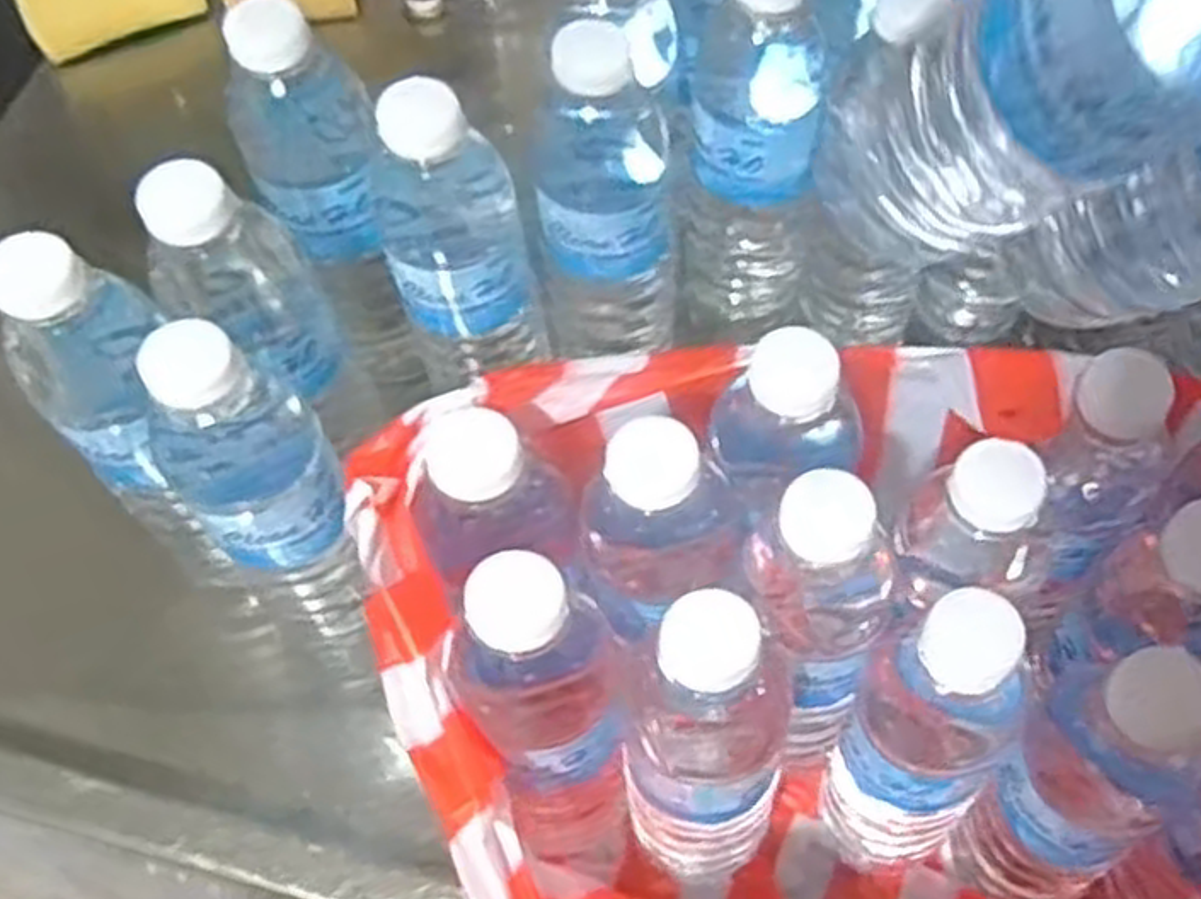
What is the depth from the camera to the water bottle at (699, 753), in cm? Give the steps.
Edge pixels: (745, 598), (674, 878)
True size across the view: about 11.1 cm
Size in pixels = sqrt((745 - 674)^2 + (878 - 598)^2) = 289 px
Focal length: about 1180 px
Distance = focal length * true size / size in pixels = 1180 * 11.1 / 289 = 45.3 cm
